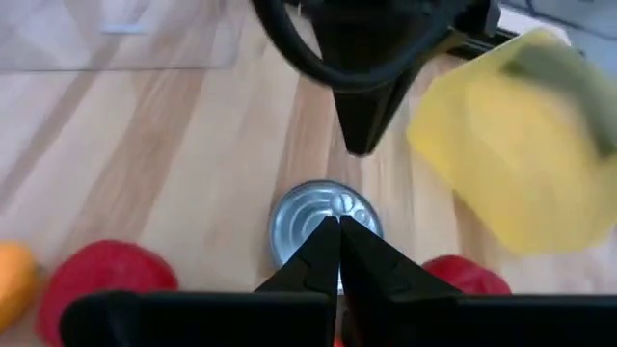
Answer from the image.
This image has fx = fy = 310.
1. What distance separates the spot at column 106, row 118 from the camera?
About 10 inches.
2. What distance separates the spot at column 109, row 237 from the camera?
About 9 inches.
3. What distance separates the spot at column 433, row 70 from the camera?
About 16 inches.
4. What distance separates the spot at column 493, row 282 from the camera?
About 7 inches.
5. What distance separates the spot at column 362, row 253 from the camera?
About 3 inches.
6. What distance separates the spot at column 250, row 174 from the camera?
About 11 inches.
